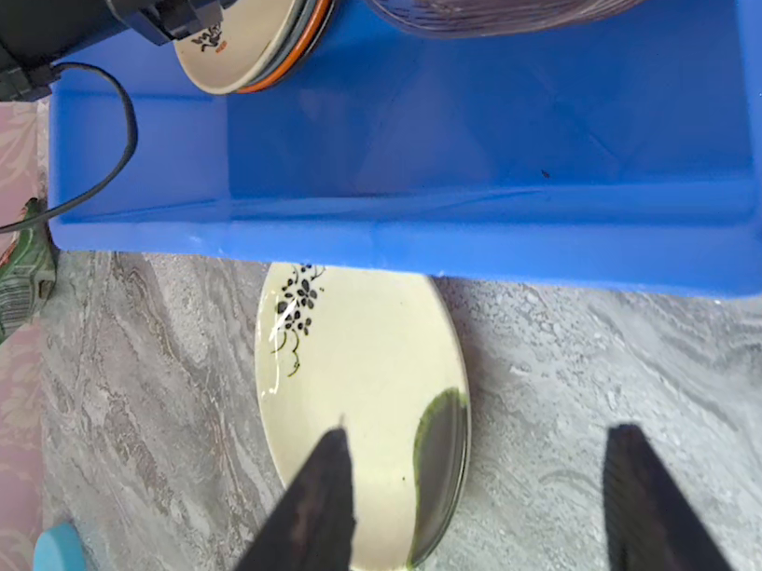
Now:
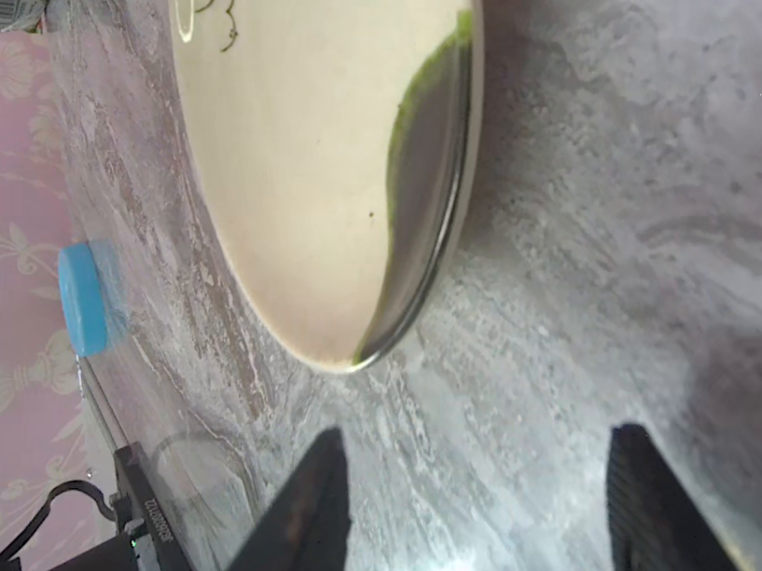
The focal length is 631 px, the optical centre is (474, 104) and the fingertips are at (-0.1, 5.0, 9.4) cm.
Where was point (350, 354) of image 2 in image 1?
[393, 566]
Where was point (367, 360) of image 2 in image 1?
out of view
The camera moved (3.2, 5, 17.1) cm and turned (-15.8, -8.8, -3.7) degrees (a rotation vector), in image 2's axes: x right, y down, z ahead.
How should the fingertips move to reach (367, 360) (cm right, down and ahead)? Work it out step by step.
In image 1: out of view, so can't triangulate
Estimated depth ≈ 12.8 cm
Right of the camera ≈ -2.2 cm
Down from the camera ≈ 4.9 cm
From the fingertips = (right, down, depth) − fingertips = (-2.2, 4.9, 12.8) − (-0.1, 5.0, 9.4) = (-2.1, -0.1, 3.4) cm
Between the fingers? no
